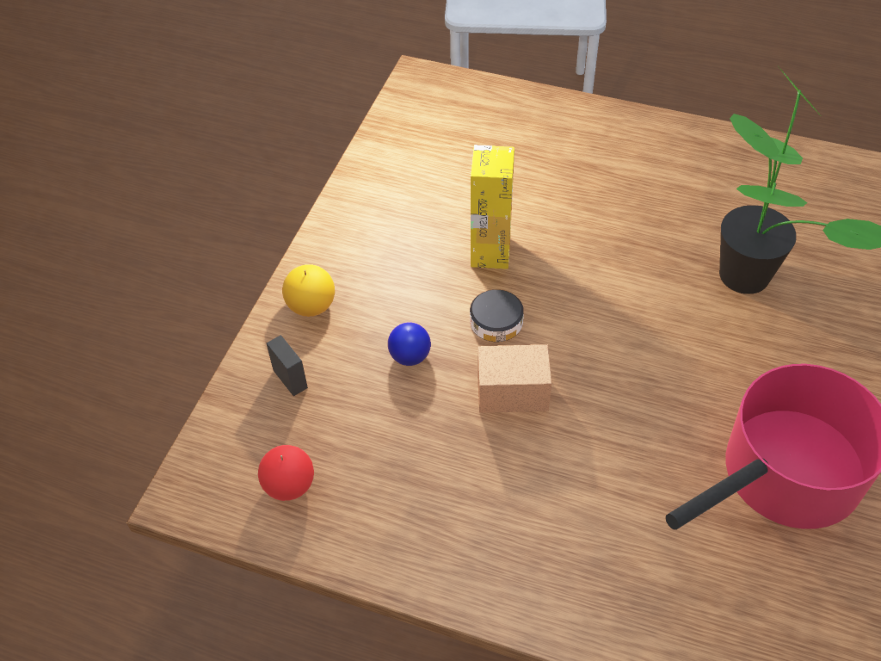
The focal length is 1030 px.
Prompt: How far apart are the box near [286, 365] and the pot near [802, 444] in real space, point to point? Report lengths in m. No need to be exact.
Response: 0.8 meters

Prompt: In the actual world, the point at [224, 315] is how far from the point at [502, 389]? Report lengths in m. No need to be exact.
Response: 1.5 meters

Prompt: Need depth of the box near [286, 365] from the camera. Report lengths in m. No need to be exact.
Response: 1.5 meters

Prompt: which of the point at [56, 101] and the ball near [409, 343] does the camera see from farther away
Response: The point at [56, 101]

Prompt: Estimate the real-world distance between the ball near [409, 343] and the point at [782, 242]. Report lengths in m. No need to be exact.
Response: 0.6 meters

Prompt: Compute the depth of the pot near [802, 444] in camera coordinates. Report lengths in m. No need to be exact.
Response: 1.5 meters

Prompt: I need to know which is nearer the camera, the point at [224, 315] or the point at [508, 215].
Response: The point at [508, 215]

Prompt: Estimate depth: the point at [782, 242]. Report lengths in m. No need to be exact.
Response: 1.6 meters

